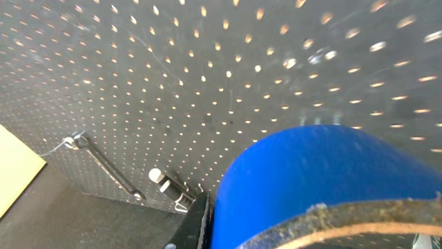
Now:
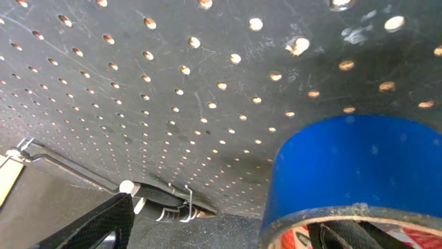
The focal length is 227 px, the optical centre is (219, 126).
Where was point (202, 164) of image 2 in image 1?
[219, 156]
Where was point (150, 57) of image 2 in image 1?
[211, 65]
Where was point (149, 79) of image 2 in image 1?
[204, 80]
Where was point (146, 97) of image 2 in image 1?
[197, 93]
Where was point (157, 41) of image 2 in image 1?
[218, 56]
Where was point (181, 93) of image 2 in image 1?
[222, 90]
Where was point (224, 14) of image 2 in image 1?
[256, 45]
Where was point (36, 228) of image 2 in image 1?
[37, 233]
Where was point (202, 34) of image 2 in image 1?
[242, 55]
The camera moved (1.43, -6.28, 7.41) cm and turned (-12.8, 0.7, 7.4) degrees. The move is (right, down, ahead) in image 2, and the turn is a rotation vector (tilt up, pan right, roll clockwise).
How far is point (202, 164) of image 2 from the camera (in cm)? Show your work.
In image 1: (219, 156)
Lens distortion: small
With the camera's turn undone = (219, 156) rotated by (12.8, -0.7, -7.4) degrees = (217, 105)
Parallax in y = 105 - 164 = -59 px
Pixels from centre = 105 - 126 = -21 px
Depth = (focal length * move down - pixels from centre * move ahead) / parallax = (227 * (-6.28) - (-21) * 7.41) / (-59) = (-1425.56 - (-155.61)) / (-59) = -1269.95 / (-59) = 21.5 cm
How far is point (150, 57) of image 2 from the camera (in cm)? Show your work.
In image 1: (211, 65)
Lens distortion: small
With the camera's turn undone = (211, 65) rotated by (12.8, -0.7, -7.4) degrees = (195, 8)
Parallax in y = 8 - 57 = -49 px
Pixels from centre = 8 - 126 = -118 px
Depth = (focal length * move down - pixels from centre * move ahead) / parallax = (227 * (-6.28) - (-118) * 7.41) / (-49) = (-1425.56 - (-874.38)) / (-49) = -551.18 / (-49) = 11.2 cm
